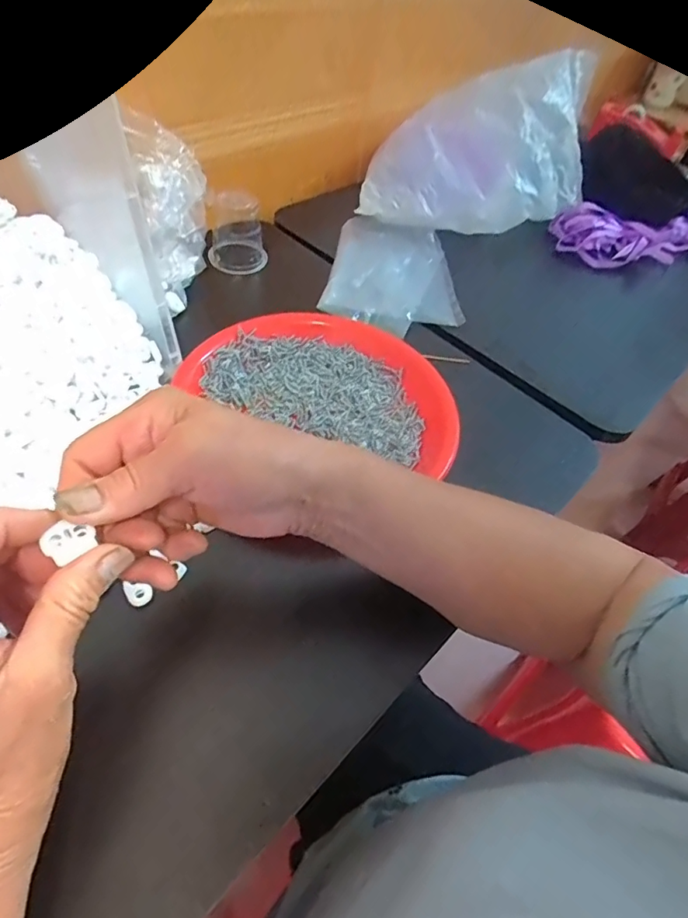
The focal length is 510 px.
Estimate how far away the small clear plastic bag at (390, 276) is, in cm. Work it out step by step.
Endpoints: (329, 277), (464, 320)
True size ~ 15.8 cm
Apparent size = sqrt((464 - 329)**2 + (320 - 277)**2) = 142 px
Distance from the camera = focal length * true size / apparent size = 510 * 15.8 / 142 = 56.7 cm
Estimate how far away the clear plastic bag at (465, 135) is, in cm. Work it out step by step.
Endpoints: (365, 174), (582, 174)
True size ~ 26.3 cm
Apparent size = 582 - 365 = 217 px
Distance from the camera = focal length * true size / apparent size = 510 * 26.3 / 217 = 61.8 cm
